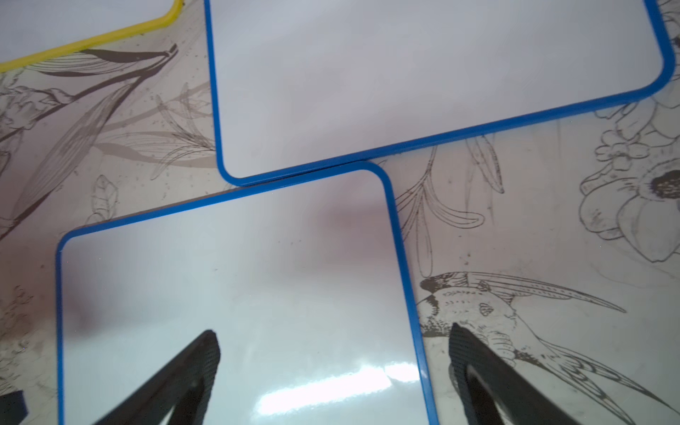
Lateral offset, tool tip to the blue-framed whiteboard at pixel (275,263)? left 4.6 cm
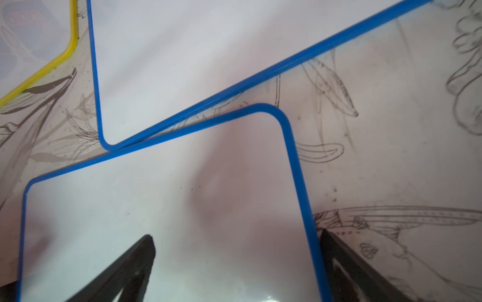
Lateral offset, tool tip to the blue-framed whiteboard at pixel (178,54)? left 5.4 cm
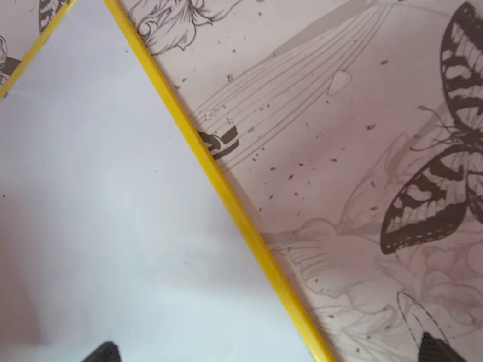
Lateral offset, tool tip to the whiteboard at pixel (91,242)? left 10.3 cm
